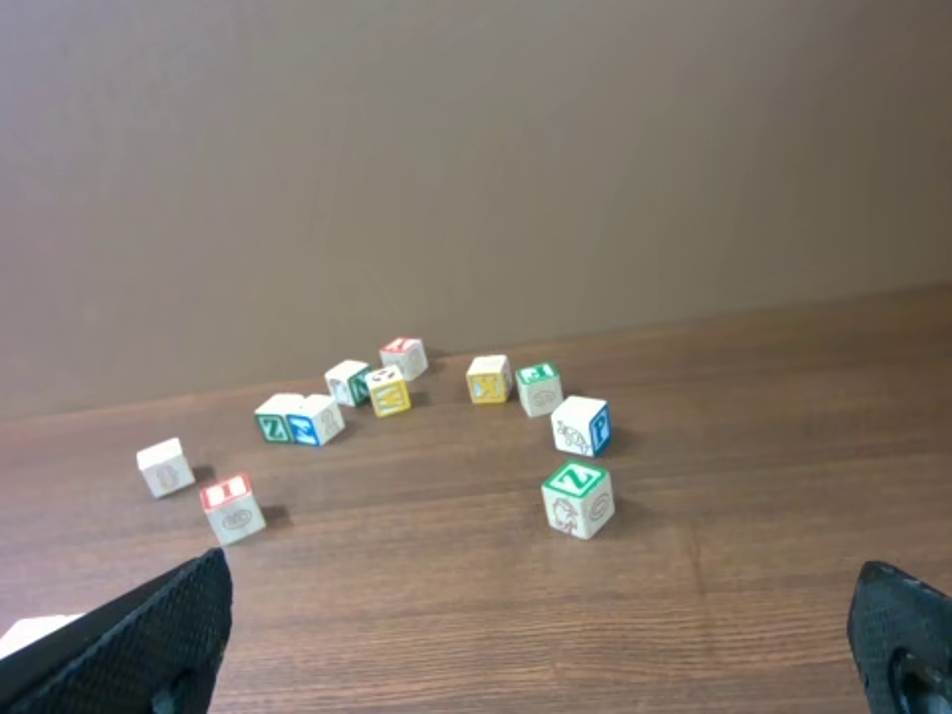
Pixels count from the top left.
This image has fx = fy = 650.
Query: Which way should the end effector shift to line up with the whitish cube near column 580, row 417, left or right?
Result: right
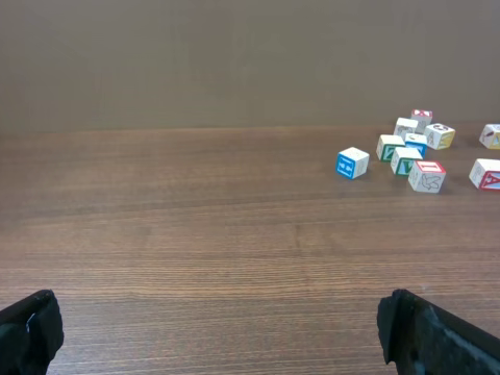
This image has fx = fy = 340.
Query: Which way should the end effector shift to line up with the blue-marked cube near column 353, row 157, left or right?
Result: right
